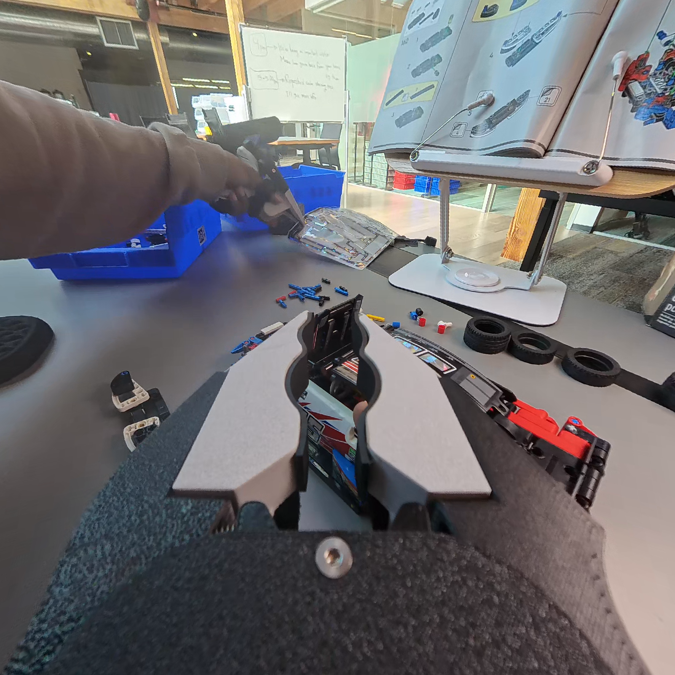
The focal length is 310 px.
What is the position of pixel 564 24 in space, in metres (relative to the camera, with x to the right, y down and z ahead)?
(0.207, -0.285, 0.287)

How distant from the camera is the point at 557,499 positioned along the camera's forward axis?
0.061 meters

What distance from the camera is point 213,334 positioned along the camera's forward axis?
354mm

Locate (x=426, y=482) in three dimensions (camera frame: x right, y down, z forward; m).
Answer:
(0.019, 0.031, 0.064)

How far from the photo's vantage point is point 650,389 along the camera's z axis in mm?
277

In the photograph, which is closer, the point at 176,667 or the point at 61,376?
the point at 176,667

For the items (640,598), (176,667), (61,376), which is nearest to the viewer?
(176,667)

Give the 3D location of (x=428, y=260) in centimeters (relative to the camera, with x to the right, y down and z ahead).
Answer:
(15.8, -13.4, 53.8)

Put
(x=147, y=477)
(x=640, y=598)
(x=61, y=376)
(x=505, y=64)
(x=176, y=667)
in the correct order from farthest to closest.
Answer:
(x=505, y=64)
(x=61, y=376)
(x=640, y=598)
(x=147, y=477)
(x=176, y=667)

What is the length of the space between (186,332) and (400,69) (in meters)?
0.446

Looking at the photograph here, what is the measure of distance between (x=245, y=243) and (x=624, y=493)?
63.7 cm

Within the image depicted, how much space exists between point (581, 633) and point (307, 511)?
17.0 centimetres

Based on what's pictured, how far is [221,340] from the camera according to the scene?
34.3 cm

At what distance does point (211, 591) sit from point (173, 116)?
17.297 feet

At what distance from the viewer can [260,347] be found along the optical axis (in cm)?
10.7

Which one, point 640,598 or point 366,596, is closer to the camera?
point 366,596

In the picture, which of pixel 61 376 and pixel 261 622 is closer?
pixel 261 622

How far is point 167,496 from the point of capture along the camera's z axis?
0.061 meters

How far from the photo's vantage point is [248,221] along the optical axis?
67.9cm

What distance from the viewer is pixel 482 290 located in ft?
1.411

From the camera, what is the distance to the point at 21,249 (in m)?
0.317

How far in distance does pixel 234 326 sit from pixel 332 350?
0.620ft
